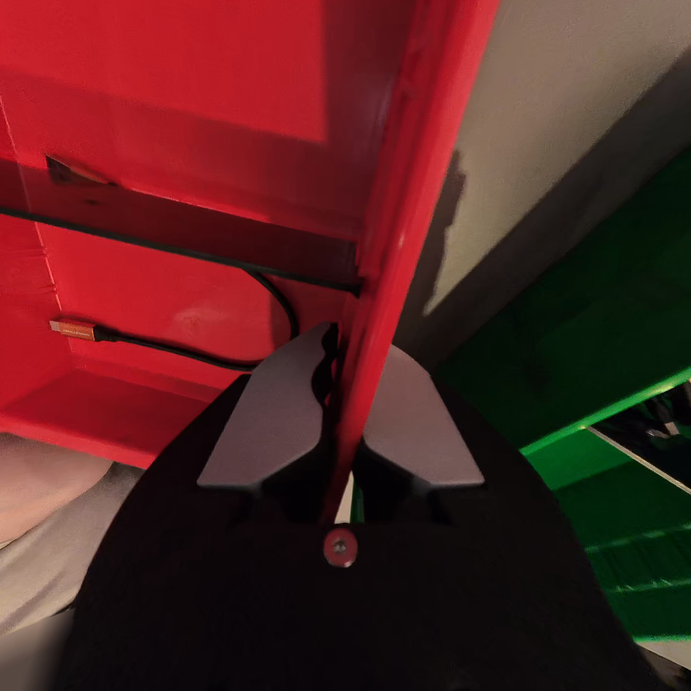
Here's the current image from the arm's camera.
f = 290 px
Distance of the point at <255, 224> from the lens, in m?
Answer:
0.131
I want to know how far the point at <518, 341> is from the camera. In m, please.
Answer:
0.147
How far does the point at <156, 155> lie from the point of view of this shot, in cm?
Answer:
13.7
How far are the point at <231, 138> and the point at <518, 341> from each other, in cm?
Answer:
16.8
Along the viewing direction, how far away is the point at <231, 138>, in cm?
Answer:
13.1
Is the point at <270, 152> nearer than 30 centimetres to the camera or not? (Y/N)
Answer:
Y
